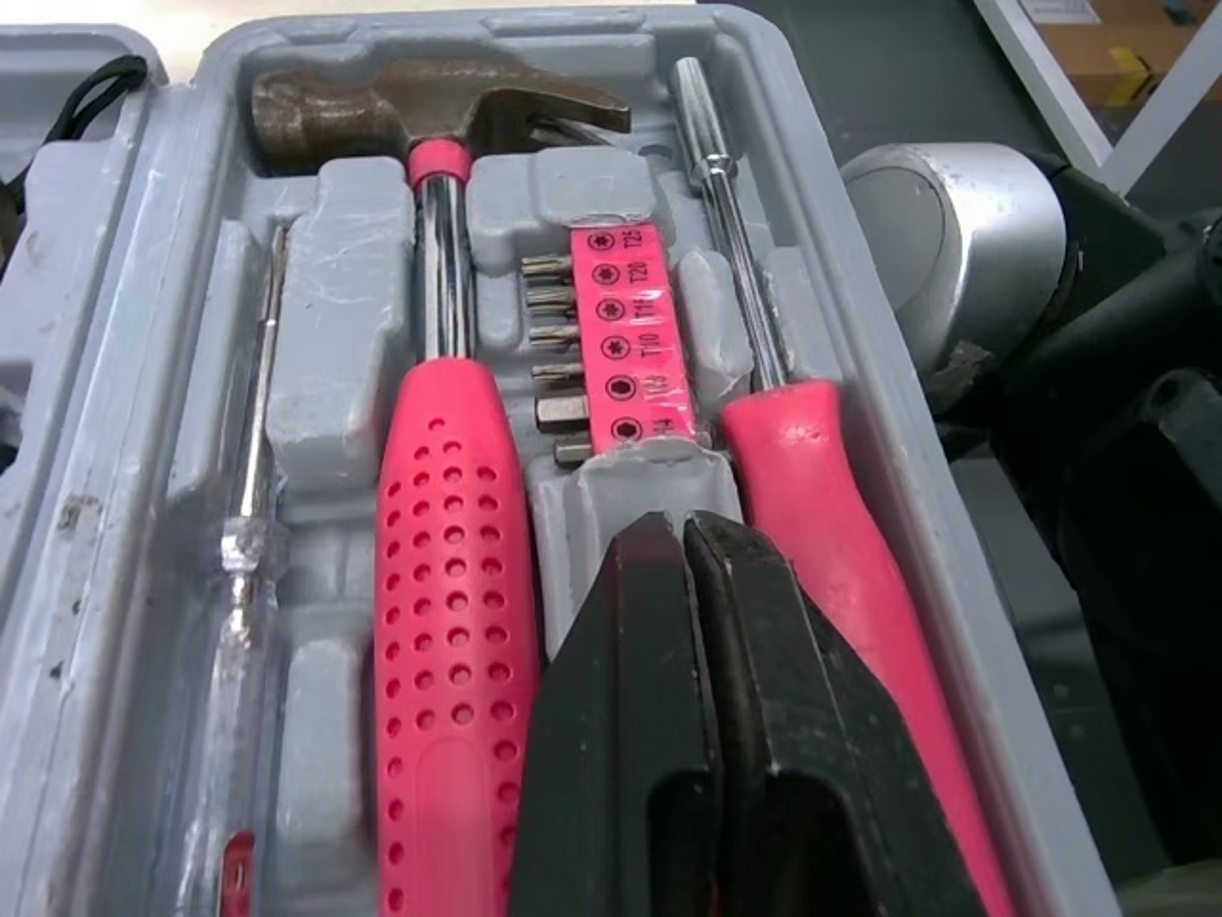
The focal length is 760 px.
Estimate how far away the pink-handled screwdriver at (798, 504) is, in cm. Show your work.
Actual size ≈ 1.5 cm
Edges: (753, 521), (854, 485)
Size in the image = √((854 - 753)² + (521 - 485)²) = 107 px
Depth = focal length × actual size / size in the image = 760 × 1.5 / 107 = 10.7 cm
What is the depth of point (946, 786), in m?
0.084
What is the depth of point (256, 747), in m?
0.093
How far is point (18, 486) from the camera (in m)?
0.101
